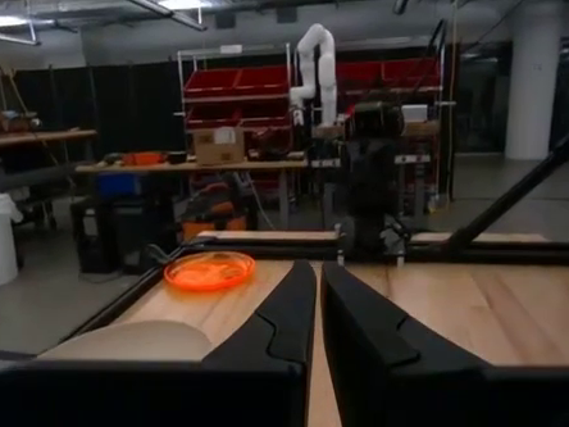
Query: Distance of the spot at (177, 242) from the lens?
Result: 306.2 centimetres
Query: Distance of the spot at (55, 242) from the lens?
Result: 392.8 centimetres
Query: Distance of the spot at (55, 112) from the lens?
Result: 451.0 centimetres
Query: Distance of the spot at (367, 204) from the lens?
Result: 75.2 centimetres
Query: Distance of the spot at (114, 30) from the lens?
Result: 479.4 centimetres
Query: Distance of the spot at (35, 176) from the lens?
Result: 345.1 centimetres
